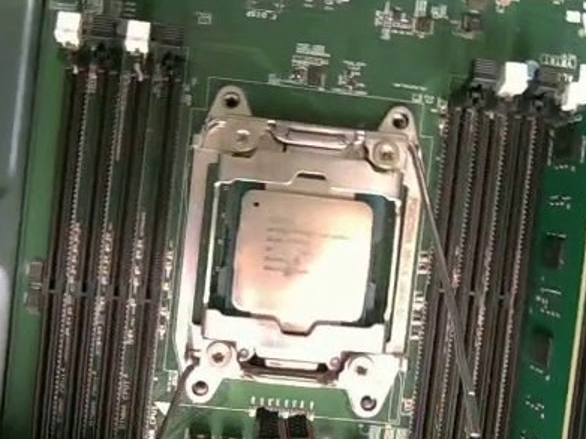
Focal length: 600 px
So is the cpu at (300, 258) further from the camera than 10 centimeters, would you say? Yes
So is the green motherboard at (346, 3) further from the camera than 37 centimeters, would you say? No
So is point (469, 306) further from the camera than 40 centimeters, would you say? No
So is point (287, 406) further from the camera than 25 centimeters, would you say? No
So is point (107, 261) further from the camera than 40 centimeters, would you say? No
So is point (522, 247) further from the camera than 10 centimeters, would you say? Yes
